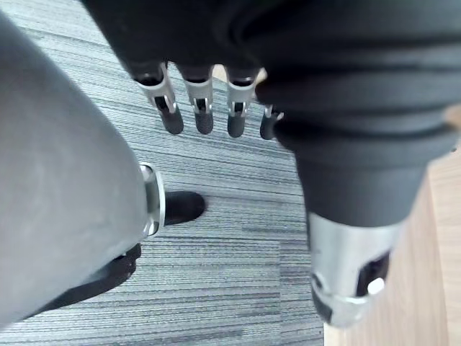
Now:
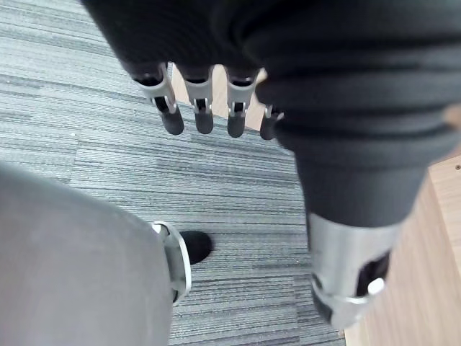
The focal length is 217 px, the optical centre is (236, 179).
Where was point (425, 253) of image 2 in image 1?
[408, 230]
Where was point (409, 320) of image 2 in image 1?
[384, 288]
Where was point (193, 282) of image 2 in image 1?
[186, 237]
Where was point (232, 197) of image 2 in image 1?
[228, 164]
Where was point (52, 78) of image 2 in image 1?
[52, 30]
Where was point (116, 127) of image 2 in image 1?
[114, 85]
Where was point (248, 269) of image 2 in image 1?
[237, 231]
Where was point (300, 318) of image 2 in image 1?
[282, 277]
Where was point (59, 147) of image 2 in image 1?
hidden
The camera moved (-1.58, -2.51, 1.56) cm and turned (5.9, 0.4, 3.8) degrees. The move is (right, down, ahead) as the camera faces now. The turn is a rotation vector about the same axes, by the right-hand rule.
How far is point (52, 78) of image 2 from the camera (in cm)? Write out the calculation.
In image 1: (52, 30)
Lens distortion: small
With the camera's turn undone = (52, 30) rotated by (-5.9, -0.4, -3.8) degrees = (52, 72)
Parallax in y = 72 - 78 = -6 px, too small to triangulate
Depth by eye ≈ 46.1 cm
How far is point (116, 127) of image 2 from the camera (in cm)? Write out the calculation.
In image 1: (114, 85)
Lens distortion: small
With the camera's turn undone = (114, 85) rotated by (-5.9, -0.4, -3.8) degrees = (111, 118)
Parallax in y = 118 - 127 = -9 px, too small to triangulate
Depth by eye ≈ 46.9 cm
